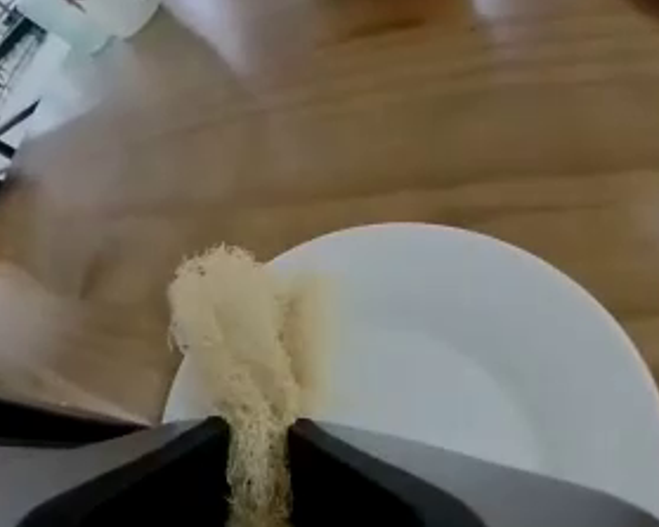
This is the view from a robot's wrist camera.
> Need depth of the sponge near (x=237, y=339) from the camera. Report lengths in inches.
4.2 inches
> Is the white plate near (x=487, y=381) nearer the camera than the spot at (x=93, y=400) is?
yes
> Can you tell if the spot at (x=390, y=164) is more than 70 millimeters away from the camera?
yes
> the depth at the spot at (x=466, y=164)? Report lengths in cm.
12.0 centimeters
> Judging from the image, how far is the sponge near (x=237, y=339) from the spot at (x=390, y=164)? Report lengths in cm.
8.3 centimeters
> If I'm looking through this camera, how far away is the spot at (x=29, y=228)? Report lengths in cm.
23.5 centimeters
